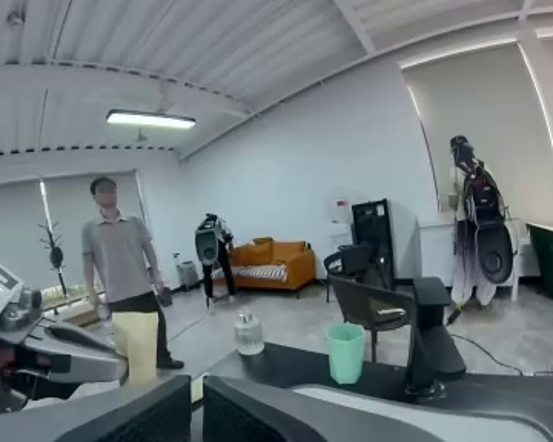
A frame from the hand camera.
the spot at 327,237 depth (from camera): 3.2 m.
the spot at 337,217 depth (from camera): 2.9 m.
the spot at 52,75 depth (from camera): 1.3 m.
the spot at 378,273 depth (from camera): 2.7 m.
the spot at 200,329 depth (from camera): 2.3 m.
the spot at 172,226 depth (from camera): 4.1 m.
